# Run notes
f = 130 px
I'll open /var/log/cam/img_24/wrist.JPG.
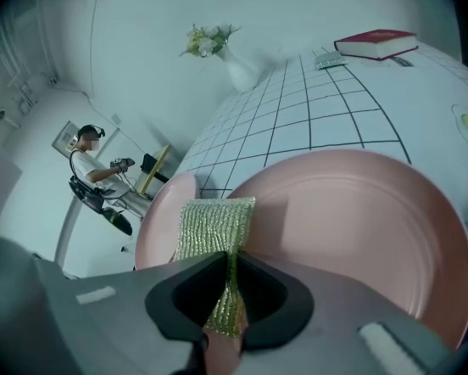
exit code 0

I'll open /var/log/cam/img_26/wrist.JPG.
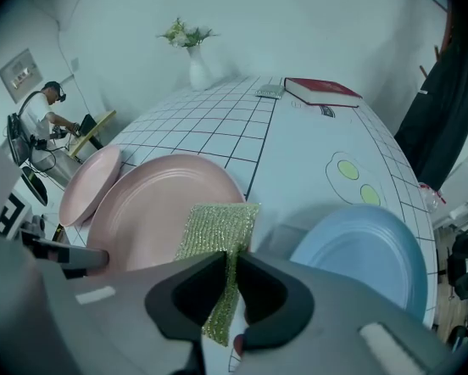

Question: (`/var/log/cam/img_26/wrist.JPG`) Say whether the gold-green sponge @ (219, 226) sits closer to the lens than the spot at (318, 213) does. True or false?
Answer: true

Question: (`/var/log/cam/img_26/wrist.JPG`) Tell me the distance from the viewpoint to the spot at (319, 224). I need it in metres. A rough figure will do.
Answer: 0.1 m

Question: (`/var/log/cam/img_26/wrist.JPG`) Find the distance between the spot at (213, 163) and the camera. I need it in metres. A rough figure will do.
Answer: 0.2 m

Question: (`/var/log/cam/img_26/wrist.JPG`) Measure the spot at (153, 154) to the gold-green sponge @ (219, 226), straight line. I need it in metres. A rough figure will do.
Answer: 0.3 m

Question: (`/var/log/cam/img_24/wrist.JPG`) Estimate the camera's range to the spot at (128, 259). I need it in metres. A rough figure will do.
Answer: 1.7 m

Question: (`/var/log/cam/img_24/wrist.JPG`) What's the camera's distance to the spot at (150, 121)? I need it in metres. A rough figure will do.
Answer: 1.3 m

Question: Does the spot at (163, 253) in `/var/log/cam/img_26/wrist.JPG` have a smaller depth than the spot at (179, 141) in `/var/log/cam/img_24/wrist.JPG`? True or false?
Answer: true

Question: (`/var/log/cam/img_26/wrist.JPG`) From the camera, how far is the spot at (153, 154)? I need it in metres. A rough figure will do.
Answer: 0.3 m

